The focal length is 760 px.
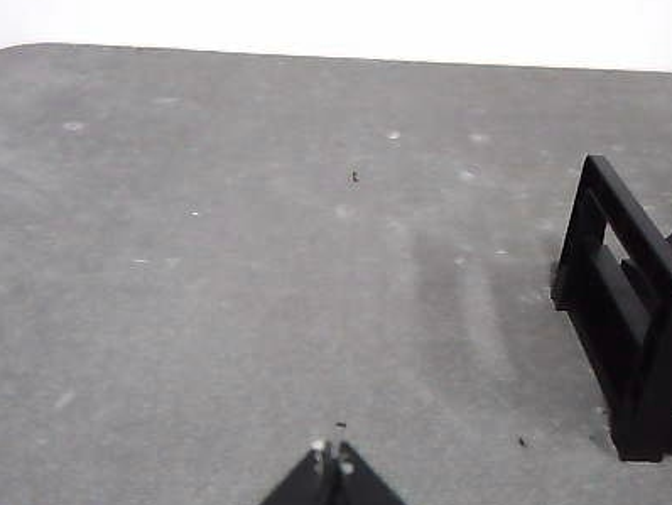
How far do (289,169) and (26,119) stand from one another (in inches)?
8.24

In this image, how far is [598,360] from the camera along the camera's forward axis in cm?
34.0

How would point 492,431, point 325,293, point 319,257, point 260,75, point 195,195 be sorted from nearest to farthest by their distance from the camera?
point 492,431
point 325,293
point 319,257
point 195,195
point 260,75

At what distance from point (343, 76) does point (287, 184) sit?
236 mm

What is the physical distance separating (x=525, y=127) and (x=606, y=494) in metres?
0.382

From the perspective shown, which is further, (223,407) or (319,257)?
(319,257)

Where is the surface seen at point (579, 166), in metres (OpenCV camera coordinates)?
(0.171, -0.060, 0.547)

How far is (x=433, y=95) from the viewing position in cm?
66.5

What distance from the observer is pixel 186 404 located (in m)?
0.309

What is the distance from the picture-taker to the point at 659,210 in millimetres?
493

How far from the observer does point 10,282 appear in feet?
1.253

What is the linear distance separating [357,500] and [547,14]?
71.6cm

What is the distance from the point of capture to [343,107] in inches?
24.92

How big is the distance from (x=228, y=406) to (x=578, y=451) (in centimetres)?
14.1

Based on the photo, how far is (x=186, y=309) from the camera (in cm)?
36.8

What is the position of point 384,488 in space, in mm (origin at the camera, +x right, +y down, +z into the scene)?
(7, 34, 107)

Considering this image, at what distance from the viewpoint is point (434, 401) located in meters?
0.320

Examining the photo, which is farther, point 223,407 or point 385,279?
point 385,279

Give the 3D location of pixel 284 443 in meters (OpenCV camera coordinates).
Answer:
(-0.020, 0.074, 0.292)

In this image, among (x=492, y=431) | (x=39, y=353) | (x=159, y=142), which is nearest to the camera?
(x=492, y=431)

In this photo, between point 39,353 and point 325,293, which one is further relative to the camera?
point 325,293

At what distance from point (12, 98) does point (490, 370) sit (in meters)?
0.456

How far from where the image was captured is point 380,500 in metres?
0.104
